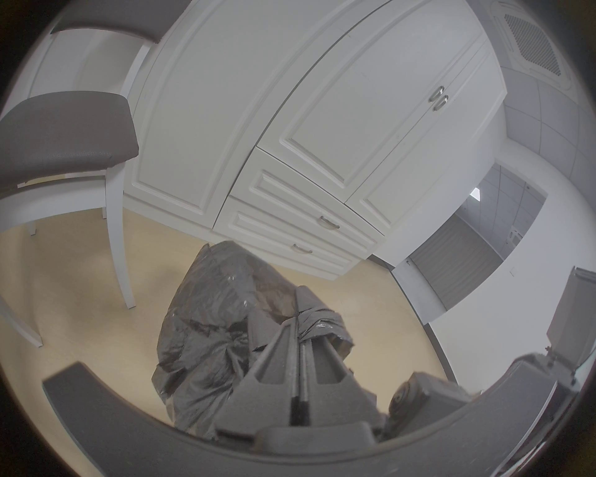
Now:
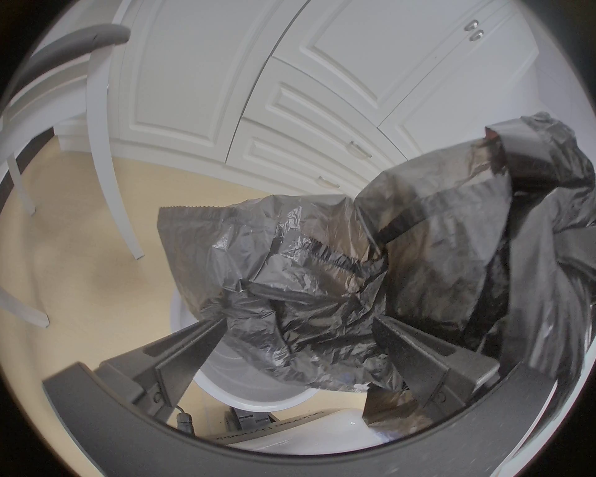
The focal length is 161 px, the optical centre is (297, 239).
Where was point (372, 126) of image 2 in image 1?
[339, 203]
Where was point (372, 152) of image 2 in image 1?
[340, 224]
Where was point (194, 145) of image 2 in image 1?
[186, 211]
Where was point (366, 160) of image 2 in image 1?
[334, 230]
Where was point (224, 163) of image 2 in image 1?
[211, 229]
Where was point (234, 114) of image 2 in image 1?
[223, 191]
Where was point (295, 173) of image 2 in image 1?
[272, 241]
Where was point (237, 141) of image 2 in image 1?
[223, 213]
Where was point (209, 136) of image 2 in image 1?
[200, 206]
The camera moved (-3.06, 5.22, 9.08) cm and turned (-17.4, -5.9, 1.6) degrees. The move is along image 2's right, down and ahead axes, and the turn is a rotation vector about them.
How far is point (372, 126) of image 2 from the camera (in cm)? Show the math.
Same point in image 1: (339, 203)
Lens distortion: too large to triangulate
Estimated depth ≈ 43.8 cm
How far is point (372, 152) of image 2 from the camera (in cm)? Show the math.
Same point in image 1: (340, 224)
Lens distortion: too large to triangulate
Estimated depth ≈ 52.6 cm
